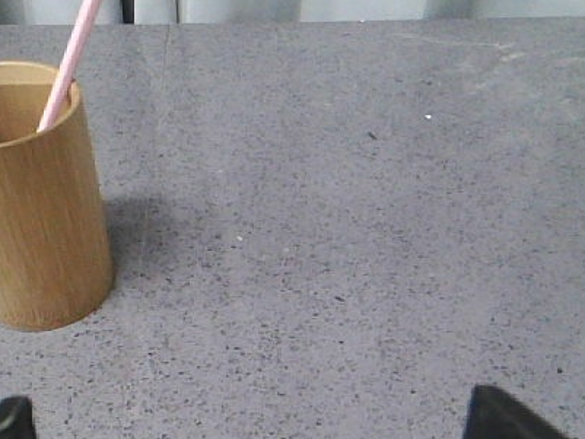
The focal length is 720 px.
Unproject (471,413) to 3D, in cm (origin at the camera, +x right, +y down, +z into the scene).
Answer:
(2.7, 3.0, 11.1)

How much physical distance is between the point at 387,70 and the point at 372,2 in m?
0.11

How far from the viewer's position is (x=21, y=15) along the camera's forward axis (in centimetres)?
70.3

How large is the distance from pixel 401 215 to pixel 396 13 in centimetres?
29.7

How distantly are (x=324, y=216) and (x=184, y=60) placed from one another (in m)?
0.23

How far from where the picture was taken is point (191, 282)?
0.43 m

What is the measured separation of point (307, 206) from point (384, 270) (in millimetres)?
77

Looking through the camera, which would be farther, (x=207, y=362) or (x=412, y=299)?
(x=412, y=299)

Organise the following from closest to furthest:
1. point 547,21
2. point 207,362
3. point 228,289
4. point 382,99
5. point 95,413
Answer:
point 95,413
point 207,362
point 228,289
point 382,99
point 547,21

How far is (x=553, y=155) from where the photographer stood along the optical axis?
549 millimetres

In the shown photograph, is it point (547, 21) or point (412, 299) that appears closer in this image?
point (412, 299)

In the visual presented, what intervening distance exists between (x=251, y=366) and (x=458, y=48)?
0.40 metres

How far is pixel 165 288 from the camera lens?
1.411 feet

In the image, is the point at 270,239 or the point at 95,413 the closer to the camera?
the point at 95,413

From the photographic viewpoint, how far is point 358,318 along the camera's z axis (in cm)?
41.9

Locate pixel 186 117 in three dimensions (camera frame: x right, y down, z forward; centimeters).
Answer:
(-8.5, -8.1, 57.1)

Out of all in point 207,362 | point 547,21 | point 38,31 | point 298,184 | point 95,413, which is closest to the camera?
point 95,413

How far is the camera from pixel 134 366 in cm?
38.5

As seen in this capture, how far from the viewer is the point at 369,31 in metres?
0.69

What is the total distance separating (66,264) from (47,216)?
37 mm

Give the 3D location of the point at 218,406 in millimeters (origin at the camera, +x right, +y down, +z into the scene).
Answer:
(-39, 97, 369)

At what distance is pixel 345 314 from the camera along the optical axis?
421 mm

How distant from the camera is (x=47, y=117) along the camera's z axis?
14.16 inches
